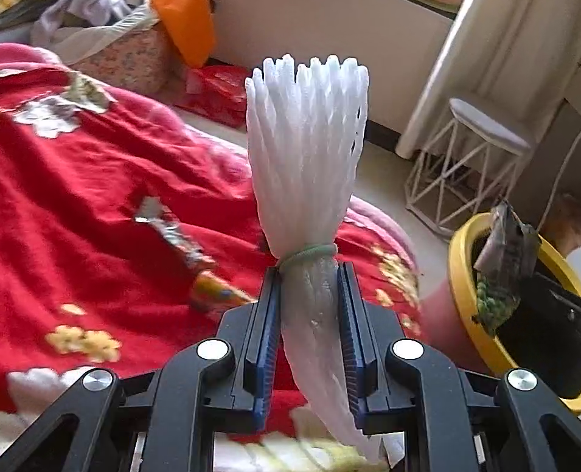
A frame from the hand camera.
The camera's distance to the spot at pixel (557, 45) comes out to 97 cm.
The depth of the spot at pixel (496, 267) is 18 cm.
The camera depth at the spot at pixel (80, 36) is 106 cm.
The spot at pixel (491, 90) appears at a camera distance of 120 cm.
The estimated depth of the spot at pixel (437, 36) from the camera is 122 cm.
